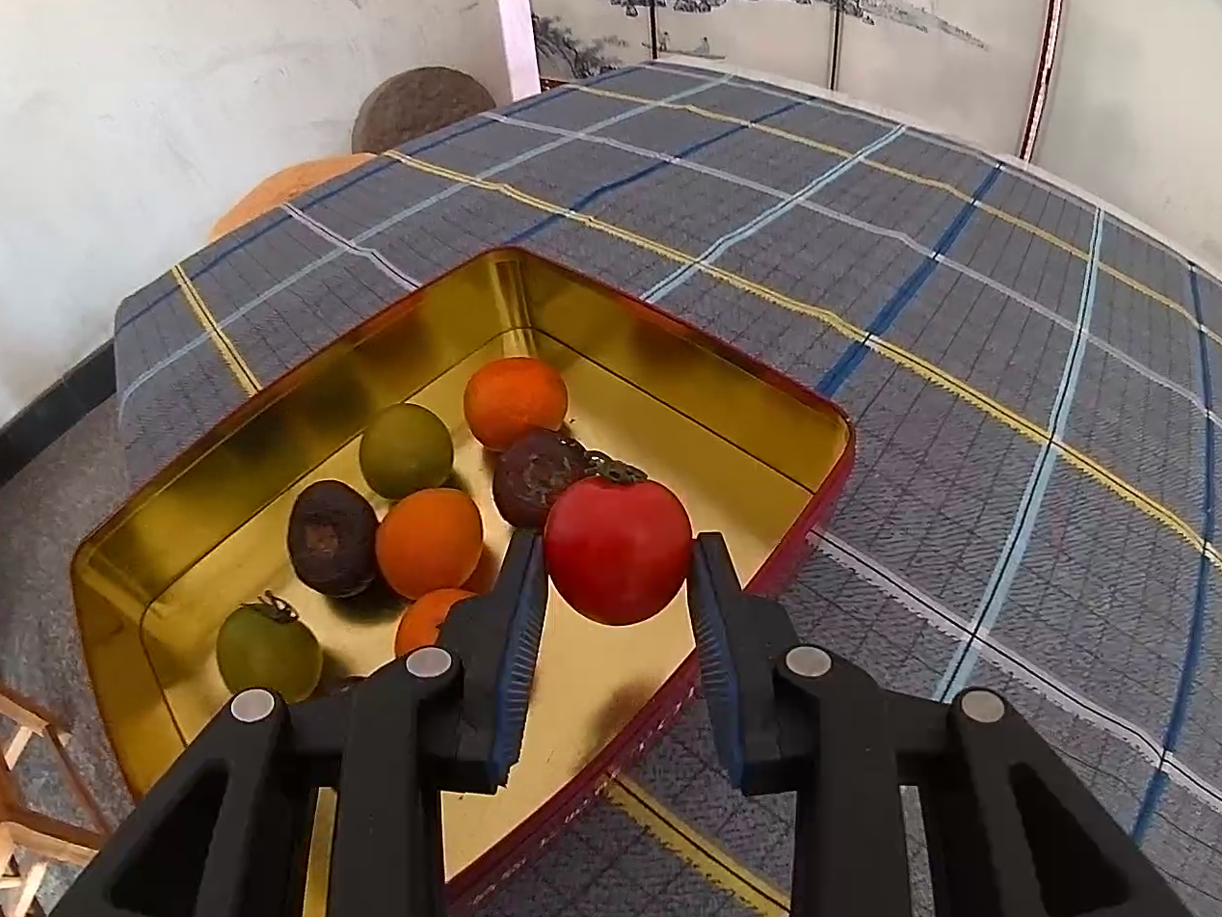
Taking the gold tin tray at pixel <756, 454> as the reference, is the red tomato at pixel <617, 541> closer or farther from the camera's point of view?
closer
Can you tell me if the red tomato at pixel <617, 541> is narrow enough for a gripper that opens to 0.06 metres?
yes
